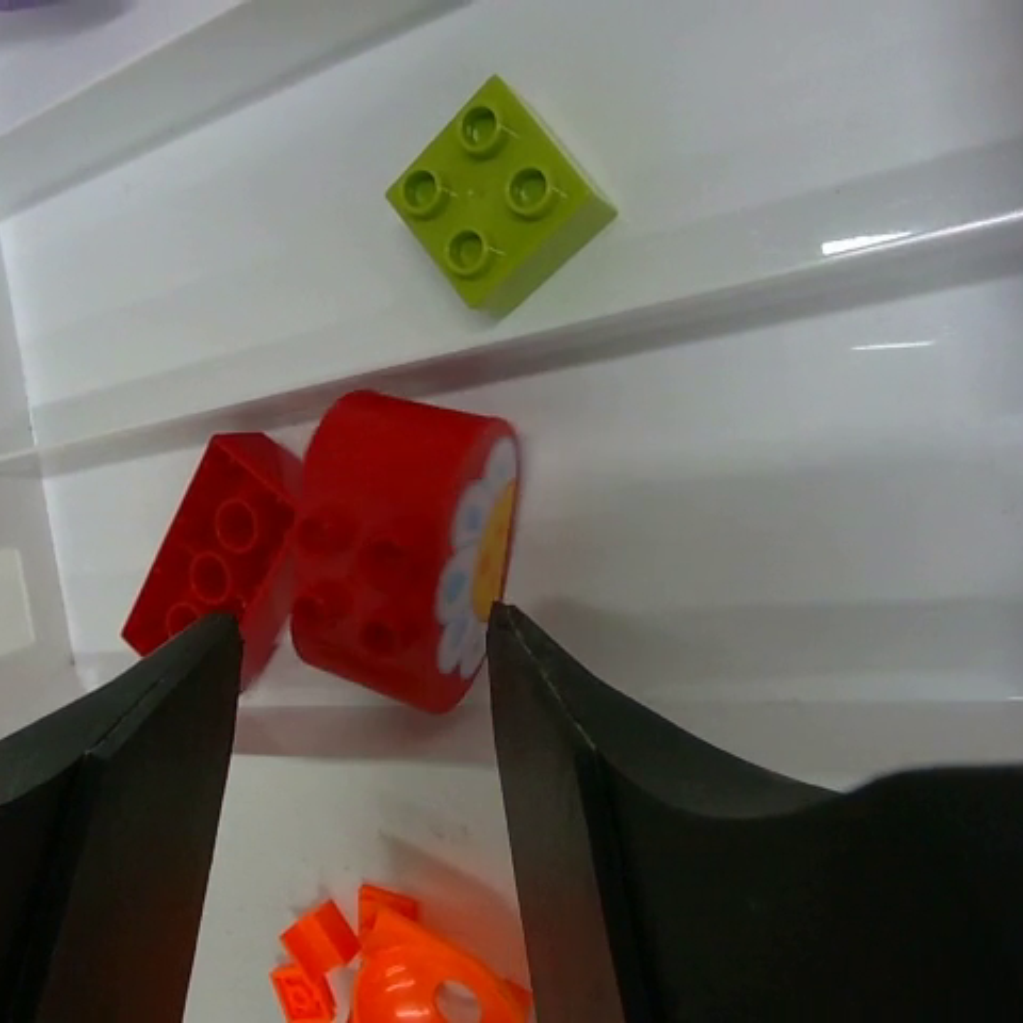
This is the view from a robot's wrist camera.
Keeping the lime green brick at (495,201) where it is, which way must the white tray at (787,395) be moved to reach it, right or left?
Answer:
left
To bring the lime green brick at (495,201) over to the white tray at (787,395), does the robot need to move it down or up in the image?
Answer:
down
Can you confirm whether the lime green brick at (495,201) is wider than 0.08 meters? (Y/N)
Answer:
N
